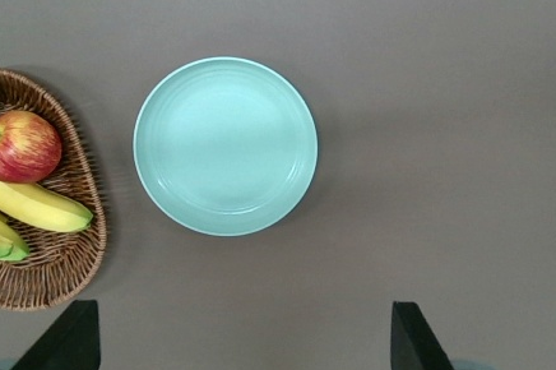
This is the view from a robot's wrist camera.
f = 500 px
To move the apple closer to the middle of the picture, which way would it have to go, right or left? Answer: Right
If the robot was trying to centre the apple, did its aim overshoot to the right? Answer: Yes
